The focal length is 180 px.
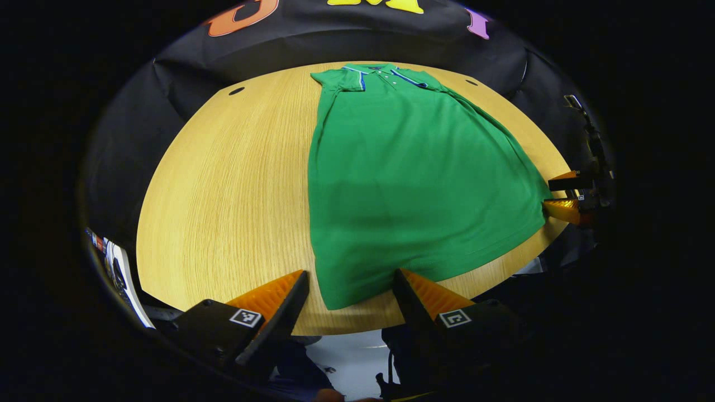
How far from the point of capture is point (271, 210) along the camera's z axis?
6.43 inches

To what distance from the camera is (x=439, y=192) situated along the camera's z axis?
0.17 meters

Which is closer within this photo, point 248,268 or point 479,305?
point 479,305

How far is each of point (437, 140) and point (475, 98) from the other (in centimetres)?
33.4

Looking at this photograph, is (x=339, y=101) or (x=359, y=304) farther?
(x=339, y=101)

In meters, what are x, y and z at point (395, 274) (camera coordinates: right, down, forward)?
(0.032, 0.065, 0.133)

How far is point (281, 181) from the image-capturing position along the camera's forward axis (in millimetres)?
180

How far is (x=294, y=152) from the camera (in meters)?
0.20

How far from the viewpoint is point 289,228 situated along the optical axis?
6.14 inches

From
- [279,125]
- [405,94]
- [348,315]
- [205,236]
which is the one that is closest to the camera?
[348,315]

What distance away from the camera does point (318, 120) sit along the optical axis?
0.23 metres

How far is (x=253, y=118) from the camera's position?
0.25 meters

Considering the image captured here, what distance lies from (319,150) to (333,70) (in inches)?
15.21

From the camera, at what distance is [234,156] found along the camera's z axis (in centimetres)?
20.0

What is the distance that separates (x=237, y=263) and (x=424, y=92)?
447 mm

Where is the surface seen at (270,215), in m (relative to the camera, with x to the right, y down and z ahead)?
(-0.084, 0.012, 0.161)

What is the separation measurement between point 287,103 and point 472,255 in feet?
1.25

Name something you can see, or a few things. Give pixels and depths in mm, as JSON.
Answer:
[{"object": "round pale wooden table", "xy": [223, 195], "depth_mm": 170}, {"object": "green knit polo shirt", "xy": [413, 184], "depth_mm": 174}]
